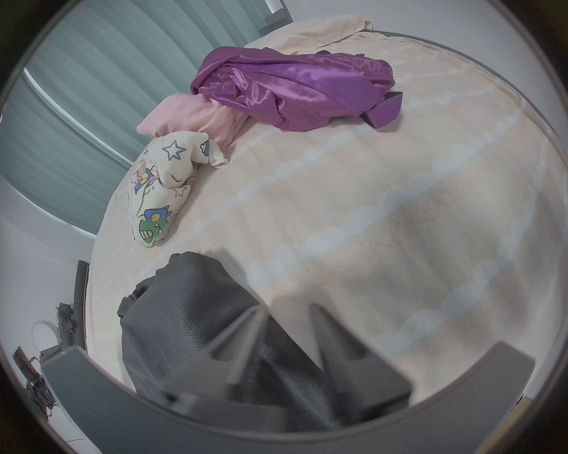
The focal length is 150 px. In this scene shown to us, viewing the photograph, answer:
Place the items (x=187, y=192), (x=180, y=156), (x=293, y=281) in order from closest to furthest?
(x=293, y=281) → (x=180, y=156) → (x=187, y=192)

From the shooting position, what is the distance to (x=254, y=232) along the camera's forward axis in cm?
12.6

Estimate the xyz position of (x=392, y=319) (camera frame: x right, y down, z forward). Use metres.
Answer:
(0.062, 0.052, 0.068)

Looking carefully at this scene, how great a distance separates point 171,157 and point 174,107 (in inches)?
2.86

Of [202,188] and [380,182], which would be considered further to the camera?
[202,188]

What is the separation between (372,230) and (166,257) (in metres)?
0.22

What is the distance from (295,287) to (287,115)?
0.525ft

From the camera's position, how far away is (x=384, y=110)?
3.45 inches

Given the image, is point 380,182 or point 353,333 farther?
point 380,182

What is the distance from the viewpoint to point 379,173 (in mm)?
102

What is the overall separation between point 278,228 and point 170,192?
0.14 m

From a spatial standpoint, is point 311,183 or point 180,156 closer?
point 311,183

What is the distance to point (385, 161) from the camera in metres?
0.10

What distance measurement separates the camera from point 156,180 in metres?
0.14

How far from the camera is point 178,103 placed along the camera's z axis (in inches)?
5.32

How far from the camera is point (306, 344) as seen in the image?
7.9cm

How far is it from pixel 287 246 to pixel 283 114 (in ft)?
0.44

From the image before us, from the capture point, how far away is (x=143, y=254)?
198 millimetres

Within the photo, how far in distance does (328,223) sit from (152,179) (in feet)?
0.66

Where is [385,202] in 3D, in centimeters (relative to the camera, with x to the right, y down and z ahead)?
(7.0, -1.7, 9.3)

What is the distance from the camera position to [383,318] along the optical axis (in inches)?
2.76

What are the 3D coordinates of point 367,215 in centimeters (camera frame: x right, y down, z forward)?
(5.7, -0.8, 9.5)

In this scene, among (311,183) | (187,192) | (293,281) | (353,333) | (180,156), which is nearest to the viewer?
(353,333)
